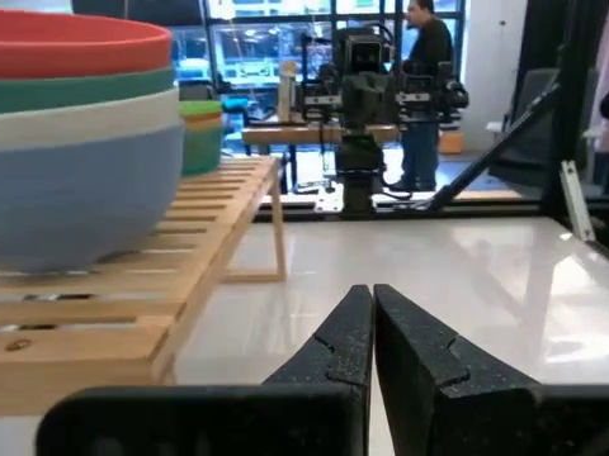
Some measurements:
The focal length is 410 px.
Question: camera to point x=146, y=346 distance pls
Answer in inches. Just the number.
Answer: 6.0

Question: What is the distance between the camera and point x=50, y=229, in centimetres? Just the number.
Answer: 19.4

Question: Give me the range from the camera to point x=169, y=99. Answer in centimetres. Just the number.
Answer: 22.8

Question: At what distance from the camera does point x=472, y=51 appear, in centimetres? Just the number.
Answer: 362.9

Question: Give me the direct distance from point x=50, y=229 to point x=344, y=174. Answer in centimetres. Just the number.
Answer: 60.9

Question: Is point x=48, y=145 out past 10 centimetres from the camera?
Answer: Yes.

